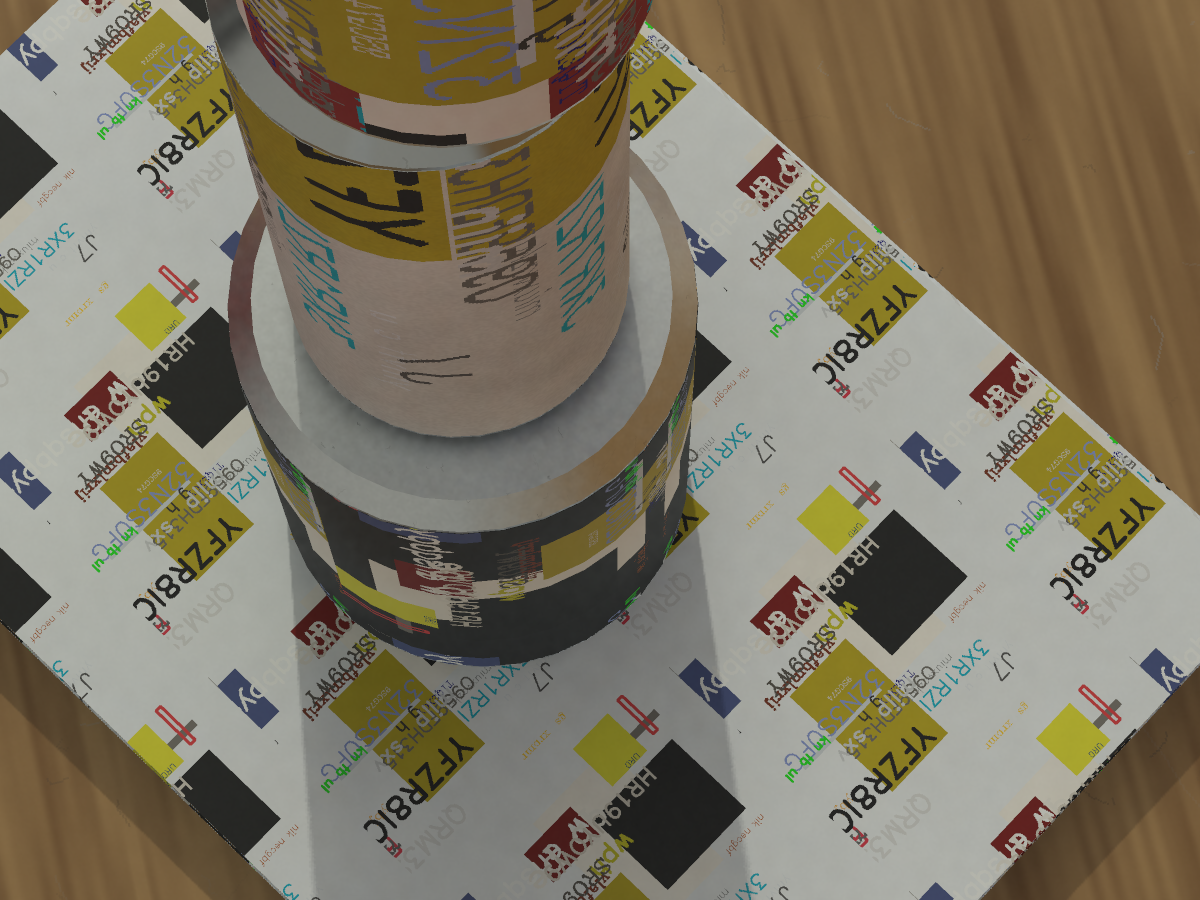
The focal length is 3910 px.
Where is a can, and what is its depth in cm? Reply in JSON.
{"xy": [441, 250], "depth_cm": 51.1}
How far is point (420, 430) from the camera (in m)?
0.598
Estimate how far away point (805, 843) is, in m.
0.699
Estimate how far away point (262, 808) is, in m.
0.702
